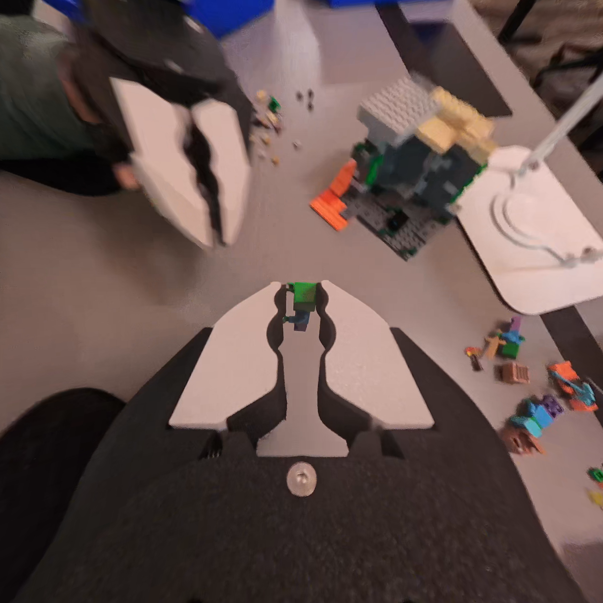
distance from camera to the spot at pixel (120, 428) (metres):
0.062
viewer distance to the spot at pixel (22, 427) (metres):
0.192
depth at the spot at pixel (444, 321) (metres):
0.266
